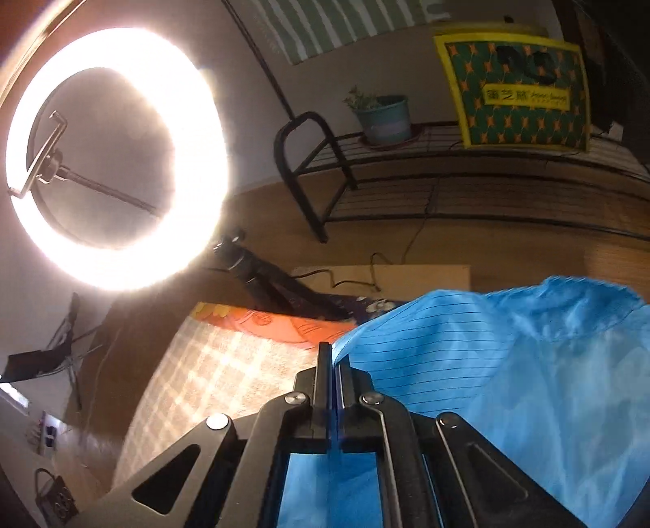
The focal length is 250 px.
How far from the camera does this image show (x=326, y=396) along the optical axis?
7.8 cm

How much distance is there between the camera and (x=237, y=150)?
46.02 inches

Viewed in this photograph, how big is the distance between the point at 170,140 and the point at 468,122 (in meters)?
0.53

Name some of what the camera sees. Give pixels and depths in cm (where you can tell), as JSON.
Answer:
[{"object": "black wire shelf", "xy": [447, 178]}, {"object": "orange patterned sheet", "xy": [276, 323], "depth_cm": 23.8}, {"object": "potted plant", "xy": [382, 117], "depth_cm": 51.4}]

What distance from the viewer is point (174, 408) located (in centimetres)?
22.1

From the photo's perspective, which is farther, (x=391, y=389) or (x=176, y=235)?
(x=176, y=235)

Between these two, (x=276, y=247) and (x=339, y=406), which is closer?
(x=339, y=406)

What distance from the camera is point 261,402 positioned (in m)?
0.18

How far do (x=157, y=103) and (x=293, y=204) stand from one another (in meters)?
0.96

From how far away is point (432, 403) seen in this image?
108mm

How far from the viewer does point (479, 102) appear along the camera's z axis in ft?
1.09

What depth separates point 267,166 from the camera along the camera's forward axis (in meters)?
1.21

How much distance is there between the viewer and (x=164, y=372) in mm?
263

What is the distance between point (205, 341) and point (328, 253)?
0.51m

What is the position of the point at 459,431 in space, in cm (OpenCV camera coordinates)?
(3.8, 4.3, 5.3)

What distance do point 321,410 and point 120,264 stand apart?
0.24 metres

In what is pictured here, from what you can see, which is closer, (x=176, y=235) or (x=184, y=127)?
(x=184, y=127)

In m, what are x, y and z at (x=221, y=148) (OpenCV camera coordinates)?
(-0.078, -0.099, 0.156)
